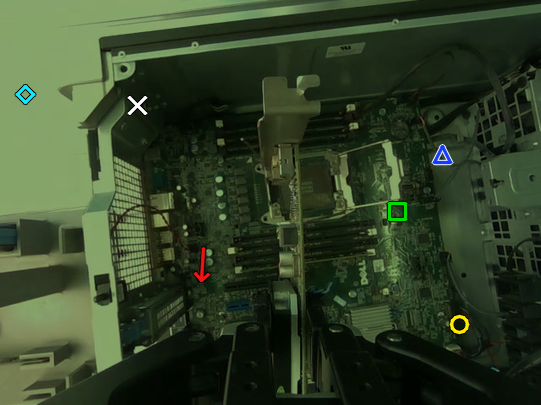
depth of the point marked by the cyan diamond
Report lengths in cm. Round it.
~39 cm
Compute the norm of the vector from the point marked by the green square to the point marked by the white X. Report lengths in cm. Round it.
~28 cm
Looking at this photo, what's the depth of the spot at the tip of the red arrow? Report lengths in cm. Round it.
~36 cm
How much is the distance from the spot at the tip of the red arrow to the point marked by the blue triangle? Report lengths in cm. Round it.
~31 cm
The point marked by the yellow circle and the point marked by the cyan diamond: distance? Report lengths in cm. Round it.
~56 cm
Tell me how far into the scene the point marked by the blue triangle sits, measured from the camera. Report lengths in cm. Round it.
~38 cm
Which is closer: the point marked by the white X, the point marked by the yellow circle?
The point marked by the white X
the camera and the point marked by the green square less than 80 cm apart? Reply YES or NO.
YES
